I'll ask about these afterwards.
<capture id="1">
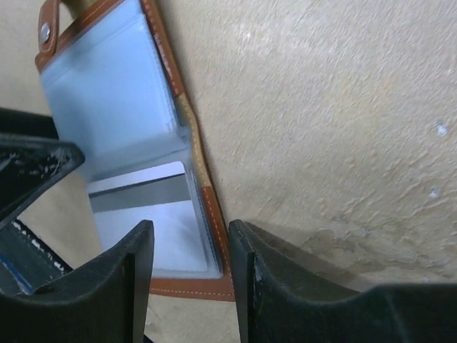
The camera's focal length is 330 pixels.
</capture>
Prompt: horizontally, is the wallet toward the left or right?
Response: left

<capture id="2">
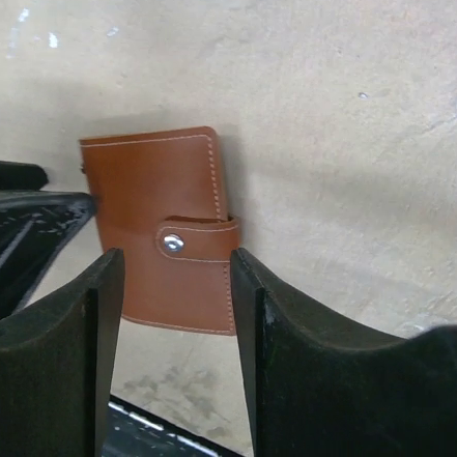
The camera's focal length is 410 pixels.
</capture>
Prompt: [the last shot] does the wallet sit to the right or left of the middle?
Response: left

